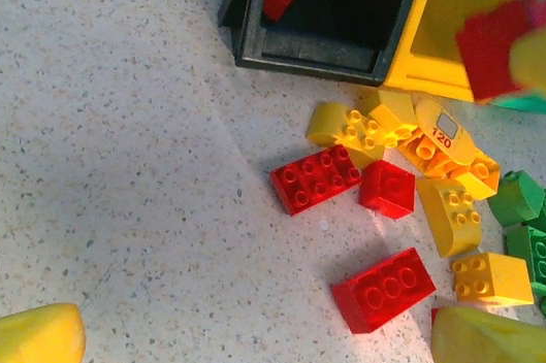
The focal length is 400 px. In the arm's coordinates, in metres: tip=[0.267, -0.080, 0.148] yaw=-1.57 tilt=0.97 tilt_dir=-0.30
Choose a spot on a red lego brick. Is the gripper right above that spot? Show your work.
Red lego brick: pixel (320, 175)
Where the gripper would land: (150, 347)
Error right in the picture ≈ 0.096 m
Error up in the picture ≈ 0.108 m
Picture right, in the arm's axes = (cos(yaw), sin(yaw)) = (cos(-1.57), sin(-1.57)) = (0.001, -1.000)
Picture up, in the arm's axes = (-sin(yaw), cos(yaw)) = (1.000, 0.001)
Move = error right × picture right + error up × picture up = 0.096 × (0.001, -1.000) + 0.108 × (1.000, 0.001) = (0.108, -0.096) m
Goal = tip + move = (0.267, -0.080) + (0.108, -0.096) = (0.375, -0.176) m
Distance to move = √(0.108² + (-0.096)²) = 0.144 m
Lined up (within 0.02 m)? 0.144 ≥ 0.02, so no
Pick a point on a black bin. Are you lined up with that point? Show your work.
Black bin: pixel (323, 25)
Where the gripper would land: (150, 347)
Error right in the picture ≈ 0.116 m
Error up in the picture ≈ 0.261 m
Picture right, in the arm's axes = (cos(yaw), sin(yaw)) = (cos(-1.57), sin(-1.57)) = (0.001, -1.000)
Picture up, in the arm's axes = (-sin(yaw), cos(yaw)) = (1.000, 0.001)
Move = error right × picture right + error up × picture up = 0.116 × (0.001, -1.000) + 0.261 × (1.000, 0.001) = (0.261, -0.116) m
Goal = tip + move = (0.267, -0.080) + (0.261, -0.116) = (0.528, -0.196) m
Distance to move = √(0.261² + (-0.116)²) = 0.286 m
Lined up (within 0.02 m)? 0.286 ≥ 0.02, so no
